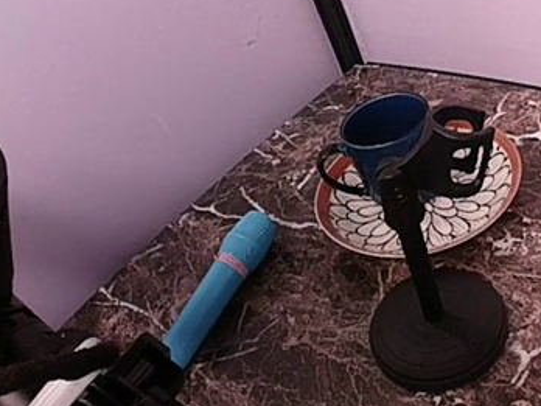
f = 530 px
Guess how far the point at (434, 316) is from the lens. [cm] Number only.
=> 38.3
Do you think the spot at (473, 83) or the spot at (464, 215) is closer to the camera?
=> spot at (464, 215)
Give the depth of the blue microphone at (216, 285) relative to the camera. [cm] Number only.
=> 51.0
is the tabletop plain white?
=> no, it's a dark brown marbled surface with light veins.
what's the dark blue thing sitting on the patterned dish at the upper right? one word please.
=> mug
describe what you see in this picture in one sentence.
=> a blue microphone lies on a dark marbled surface near a black stand with a round base, with a dark blue mug on a patterned plate behind the stand.
